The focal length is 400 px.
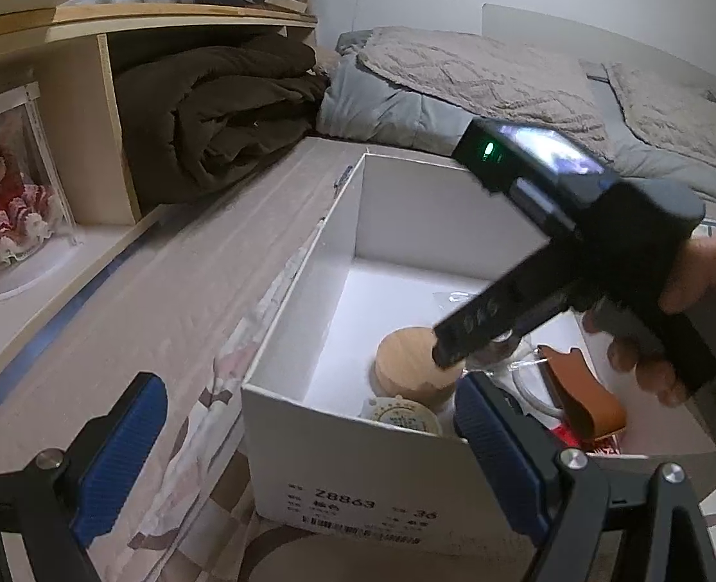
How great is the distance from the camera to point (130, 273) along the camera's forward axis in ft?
1.332

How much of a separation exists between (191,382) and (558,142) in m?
0.302

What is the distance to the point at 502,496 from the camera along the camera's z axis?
8.4cm

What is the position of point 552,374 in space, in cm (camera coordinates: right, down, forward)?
(16.7, 7.1, 30.4)

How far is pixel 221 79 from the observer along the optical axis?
1.510ft

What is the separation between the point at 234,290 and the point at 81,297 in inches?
7.18

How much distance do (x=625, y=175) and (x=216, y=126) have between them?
987 millimetres

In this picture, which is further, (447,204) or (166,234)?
(166,234)

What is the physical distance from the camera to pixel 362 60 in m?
0.815

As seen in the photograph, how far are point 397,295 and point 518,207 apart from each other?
228mm

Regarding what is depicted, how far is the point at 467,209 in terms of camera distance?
390 millimetres

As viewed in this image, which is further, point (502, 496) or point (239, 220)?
point (239, 220)

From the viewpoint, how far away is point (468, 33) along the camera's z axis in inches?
42.67

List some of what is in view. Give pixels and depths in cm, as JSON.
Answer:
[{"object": "white shoebox", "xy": [356, 478], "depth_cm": 14.3}]

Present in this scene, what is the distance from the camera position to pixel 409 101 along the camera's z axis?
32.75 inches

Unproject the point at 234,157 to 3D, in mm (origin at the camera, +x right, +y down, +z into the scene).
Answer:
(-170, -186, 511)

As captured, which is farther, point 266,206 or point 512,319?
point 266,206

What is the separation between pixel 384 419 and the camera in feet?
0.800
